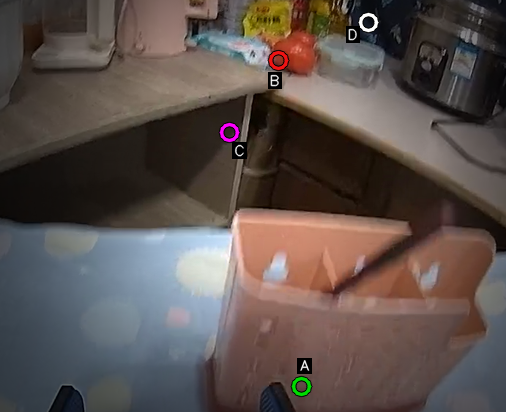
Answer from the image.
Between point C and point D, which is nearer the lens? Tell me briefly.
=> It's point C.
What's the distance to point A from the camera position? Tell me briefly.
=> Somewhere near 27.7 cm.
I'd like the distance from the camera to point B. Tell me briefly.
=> Approximately 93.3 cm.
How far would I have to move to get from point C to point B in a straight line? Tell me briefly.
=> The distance is about 19.5 cm.
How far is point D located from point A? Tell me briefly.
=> Looks like 129.7 cm.
